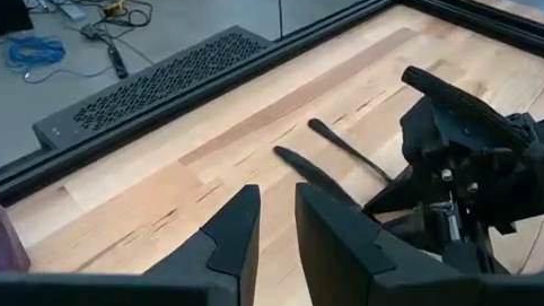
> Depth reading at the surface at (240, 42)? Report lengths in millimeters. Return JSON.
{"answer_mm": 957}
> Depth to the surface at (226, 125), please. Report lengths in millimeters. Return JSON.
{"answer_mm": 415}
> Range to the surface at (54, 20)? Report lengths in millimeters. Return JSON.
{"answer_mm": 2090}
